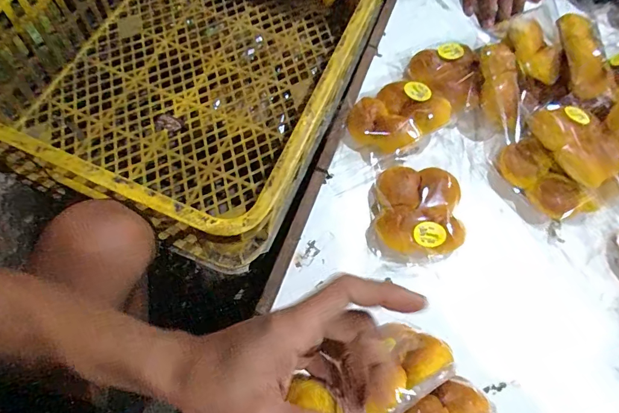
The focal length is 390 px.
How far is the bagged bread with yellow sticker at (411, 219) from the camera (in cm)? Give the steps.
Edges: (370, 227), (465, 227)
True size ~ 12.3 cm
Apparent size = 465 - 370 = 95 px
Depth = focal length * true size / apparent size = 390 * 12.3 / 95 = 50.5 cm
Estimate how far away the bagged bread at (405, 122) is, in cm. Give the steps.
Edges: (354, 144), (443, 97)
True size ~ 14.3 cm
Apparent size = sqrt((443 - 354)**2 + (144 - 97)**2) = 101 px
Depth = focal length * true size / apparent size = 390 * 14.3 / 101 = 55.2 cm
